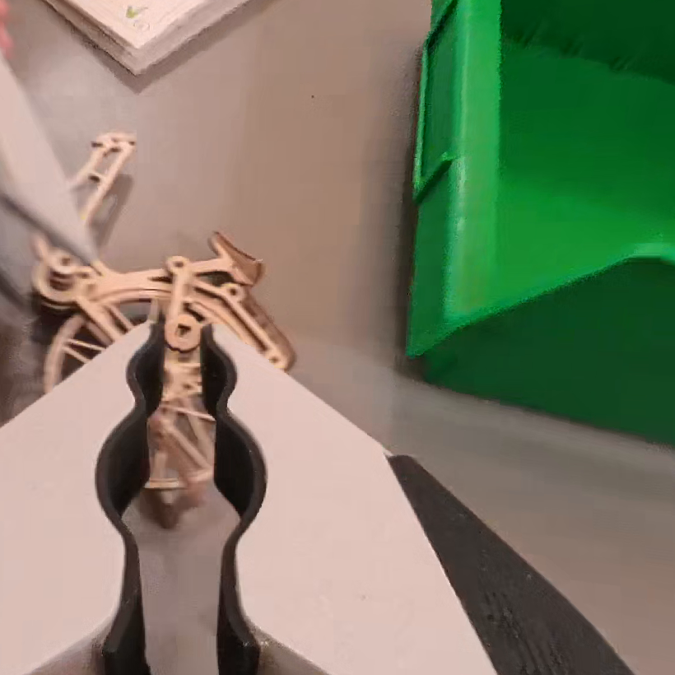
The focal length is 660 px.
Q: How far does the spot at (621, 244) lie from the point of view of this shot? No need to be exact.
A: 0.31 metres
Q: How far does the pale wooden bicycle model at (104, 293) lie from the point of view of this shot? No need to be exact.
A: 0.20 metres
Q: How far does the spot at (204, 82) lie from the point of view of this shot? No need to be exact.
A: 0.27 metres
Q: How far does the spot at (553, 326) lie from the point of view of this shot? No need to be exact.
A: 0.19 metres
